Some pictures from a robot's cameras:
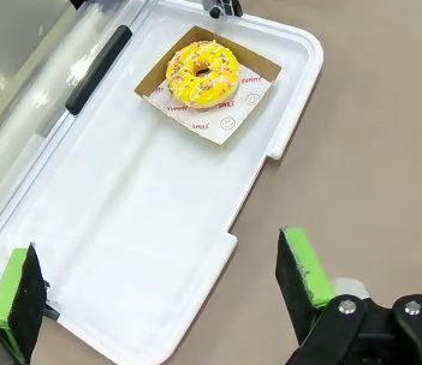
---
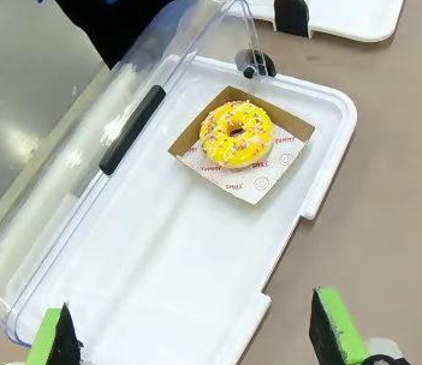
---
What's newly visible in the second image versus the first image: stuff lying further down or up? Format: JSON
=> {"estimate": "up"}
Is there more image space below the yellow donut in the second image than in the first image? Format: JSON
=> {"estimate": "no"}
